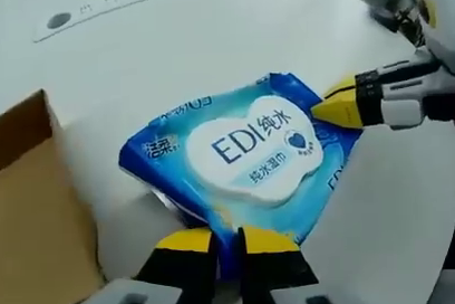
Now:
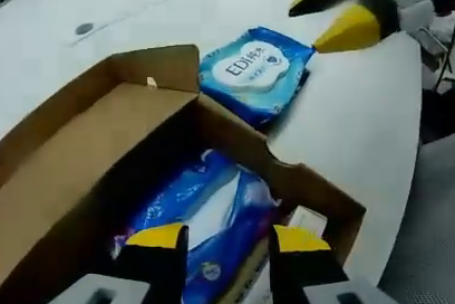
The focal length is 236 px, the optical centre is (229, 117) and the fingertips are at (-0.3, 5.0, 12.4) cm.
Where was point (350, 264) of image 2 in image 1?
out of view
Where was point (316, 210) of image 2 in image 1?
out of view
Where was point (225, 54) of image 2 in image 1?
[222, 109]
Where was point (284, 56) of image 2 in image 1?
[317, 137]
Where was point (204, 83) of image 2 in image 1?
[159, 164]
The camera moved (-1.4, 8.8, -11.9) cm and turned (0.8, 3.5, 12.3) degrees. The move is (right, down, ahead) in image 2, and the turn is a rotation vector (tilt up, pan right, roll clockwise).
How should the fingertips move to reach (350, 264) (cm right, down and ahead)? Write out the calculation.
In image 1: out of view, so can't triangulate
Estimated depth: about 18.4 cm
Right of the camera: about 12.4 cm
Down from the camera: about 15.1 cm
Offset = (right, down, depth) - fingertips = (12.4, 15.1, 18.4) - (-0.3, 5.0, 12.4) = (12.7, 10.1, 6.0) cm
Between the fingers? no
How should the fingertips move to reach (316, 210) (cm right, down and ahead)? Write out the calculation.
In image 1: out of view, so can't triangulate
Estimated depth: about 16.2 cm
Right of the camera: about 6.6 cm
Down from the camera: about 7.1 cm
Offset = (right, down, depth) - fingertips = (6.6, 7.1, 16.2) - (-0.3, 5.0, 12.4) = (6.9, 2.1, 3.8) cm
Between the fingers? no
